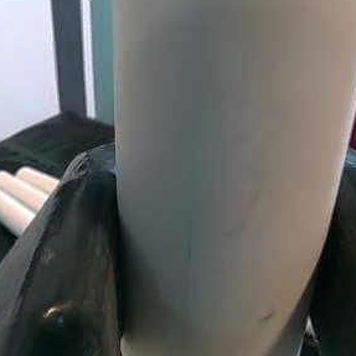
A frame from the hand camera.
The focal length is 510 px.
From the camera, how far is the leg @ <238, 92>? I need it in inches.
Approximately 2.2 in
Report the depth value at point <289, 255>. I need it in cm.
Approximately 6.7 cm
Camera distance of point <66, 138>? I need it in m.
Approximately 0.733 m
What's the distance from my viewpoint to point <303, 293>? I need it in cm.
Approximately 7.3 cm
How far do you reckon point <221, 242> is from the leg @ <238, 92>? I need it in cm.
Approximately 1.9 cm
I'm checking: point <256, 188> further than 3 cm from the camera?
Yes
